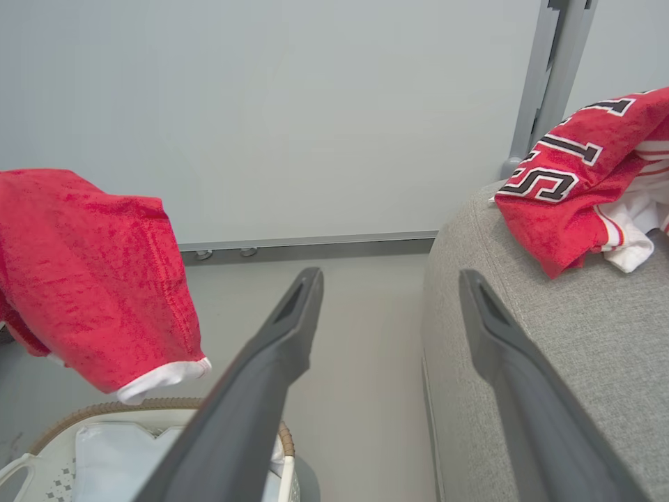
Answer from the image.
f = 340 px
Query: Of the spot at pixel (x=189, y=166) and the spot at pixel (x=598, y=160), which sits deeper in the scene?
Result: spot at pixel (x=189, y=166)
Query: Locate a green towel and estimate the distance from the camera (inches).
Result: not in this picture
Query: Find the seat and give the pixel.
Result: (x=629, y=362)
